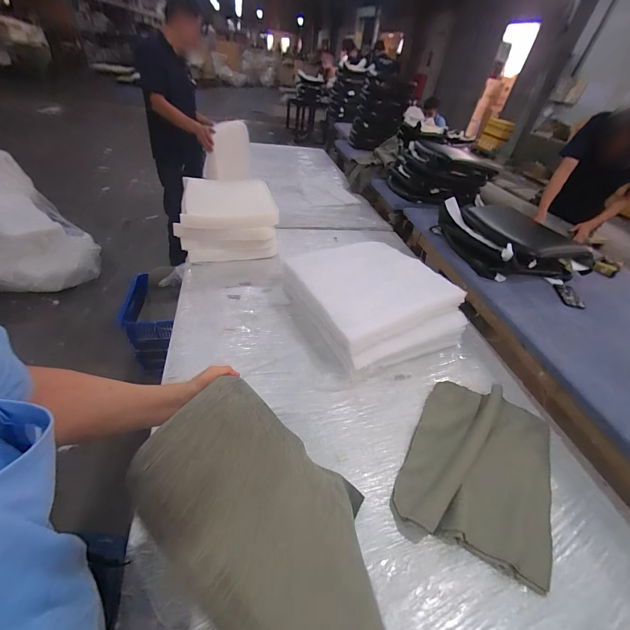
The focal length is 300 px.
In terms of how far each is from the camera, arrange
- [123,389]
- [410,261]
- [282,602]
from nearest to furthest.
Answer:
[282,602] < [123,389] < [410,261]

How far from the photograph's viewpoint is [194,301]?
1.163m

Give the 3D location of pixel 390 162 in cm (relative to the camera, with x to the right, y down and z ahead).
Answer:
(52.2, -105.7, 207.1)

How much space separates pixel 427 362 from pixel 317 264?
1.892 ft

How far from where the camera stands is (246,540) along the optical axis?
1.053 ft

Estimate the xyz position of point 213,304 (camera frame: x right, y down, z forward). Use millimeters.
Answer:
(-391, -40, 1154)

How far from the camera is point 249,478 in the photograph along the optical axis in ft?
1.297

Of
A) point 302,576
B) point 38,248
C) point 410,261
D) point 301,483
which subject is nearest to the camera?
point 302,576

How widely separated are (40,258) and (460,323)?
7.796 ft

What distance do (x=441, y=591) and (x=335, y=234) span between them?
1.543 m

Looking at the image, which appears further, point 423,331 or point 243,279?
point 243,279

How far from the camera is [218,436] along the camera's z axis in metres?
0.386

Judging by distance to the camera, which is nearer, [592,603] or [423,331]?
[592,603]

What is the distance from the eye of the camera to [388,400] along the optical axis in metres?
0.929

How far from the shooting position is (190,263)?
52.84 inches

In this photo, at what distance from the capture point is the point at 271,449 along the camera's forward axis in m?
0.509

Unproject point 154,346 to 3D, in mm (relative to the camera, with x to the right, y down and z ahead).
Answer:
(-811, 160, 1515)

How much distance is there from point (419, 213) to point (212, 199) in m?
1.178

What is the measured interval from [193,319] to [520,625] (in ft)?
3.755

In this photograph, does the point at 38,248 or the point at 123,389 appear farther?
the point at 38,248

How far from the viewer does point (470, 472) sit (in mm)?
781

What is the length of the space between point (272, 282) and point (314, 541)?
40.44 inches

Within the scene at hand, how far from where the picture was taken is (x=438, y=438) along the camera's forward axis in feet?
2.780
